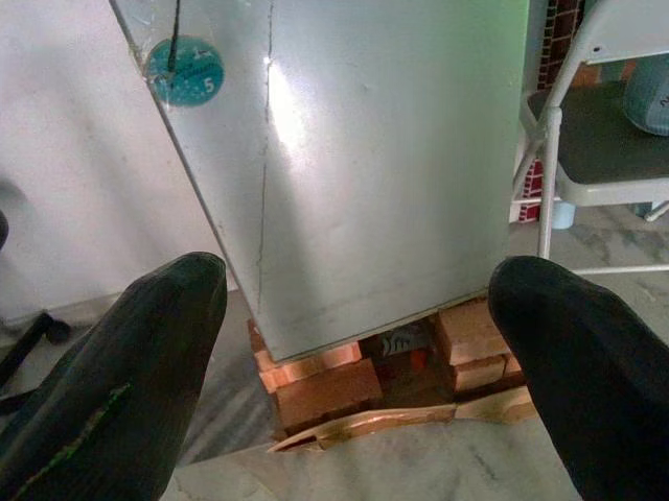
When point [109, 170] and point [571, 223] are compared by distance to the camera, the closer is point [109, 170].
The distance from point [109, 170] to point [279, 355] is 585 mm.
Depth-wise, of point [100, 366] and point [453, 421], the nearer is point [100, 366].
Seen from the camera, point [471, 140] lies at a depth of 559 mm.
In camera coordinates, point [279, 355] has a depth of 692 mm.
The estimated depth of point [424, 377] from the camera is 862 mm.
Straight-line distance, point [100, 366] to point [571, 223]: 1279 mm.
